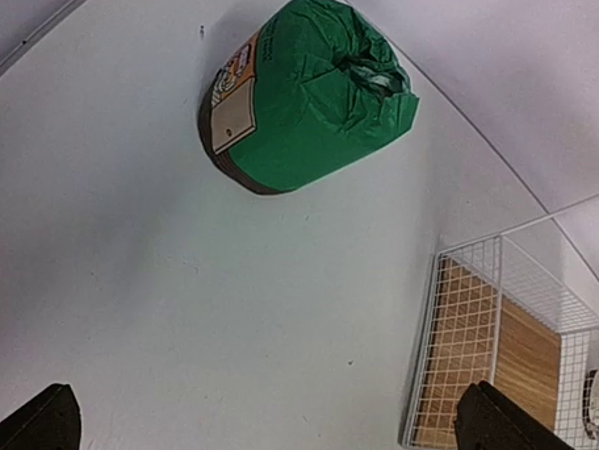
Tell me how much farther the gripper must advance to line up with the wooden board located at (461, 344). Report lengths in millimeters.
Approx. 232 mm
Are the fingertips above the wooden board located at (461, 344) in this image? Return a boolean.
False
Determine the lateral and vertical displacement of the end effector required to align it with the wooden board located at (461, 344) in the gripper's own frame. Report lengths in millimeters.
Right 190 mm, down 224 mm
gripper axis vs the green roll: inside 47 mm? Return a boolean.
True
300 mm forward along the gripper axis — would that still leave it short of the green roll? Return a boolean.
False
